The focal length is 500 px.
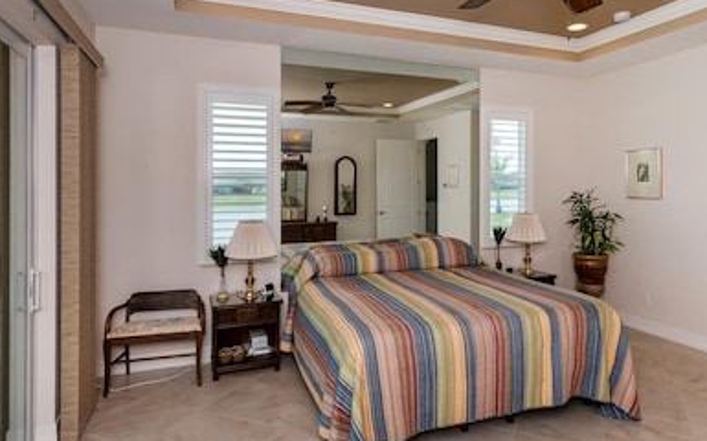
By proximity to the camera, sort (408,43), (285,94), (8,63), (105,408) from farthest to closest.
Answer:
1. (285,94)
2. (408,43)
3. (105,408)
4. (8,63)

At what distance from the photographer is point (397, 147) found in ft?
16.5

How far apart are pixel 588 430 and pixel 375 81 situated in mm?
3312

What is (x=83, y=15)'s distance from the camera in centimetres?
326

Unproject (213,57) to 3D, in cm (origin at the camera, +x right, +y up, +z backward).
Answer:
(-107, 128, -391)

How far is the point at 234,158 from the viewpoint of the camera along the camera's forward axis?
13.1 ft

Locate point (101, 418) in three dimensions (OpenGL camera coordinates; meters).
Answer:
(-1.48, -1.16, -3.14)

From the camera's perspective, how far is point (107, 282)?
3.80 meters

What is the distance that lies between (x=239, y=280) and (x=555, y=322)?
2452 mm

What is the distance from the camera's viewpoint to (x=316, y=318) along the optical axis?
305 centimetres

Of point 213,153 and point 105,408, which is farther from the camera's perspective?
point 213,153

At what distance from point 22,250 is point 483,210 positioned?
142 inches

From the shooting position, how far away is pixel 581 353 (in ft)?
9.10

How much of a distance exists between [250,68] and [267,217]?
1200 millimetres

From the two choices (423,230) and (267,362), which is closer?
(267,362)

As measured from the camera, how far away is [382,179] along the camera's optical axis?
493 centimetres

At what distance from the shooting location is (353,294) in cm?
324

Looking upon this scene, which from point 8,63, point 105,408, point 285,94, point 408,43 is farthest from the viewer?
point 285,94

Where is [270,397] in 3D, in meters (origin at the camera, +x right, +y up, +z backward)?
(-0.52, -1.15, -3.35)

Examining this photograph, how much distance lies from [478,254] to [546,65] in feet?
6.34

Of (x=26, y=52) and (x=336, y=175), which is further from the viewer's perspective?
(x=336, y=175)

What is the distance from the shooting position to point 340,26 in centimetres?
364

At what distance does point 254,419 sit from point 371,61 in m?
2.96
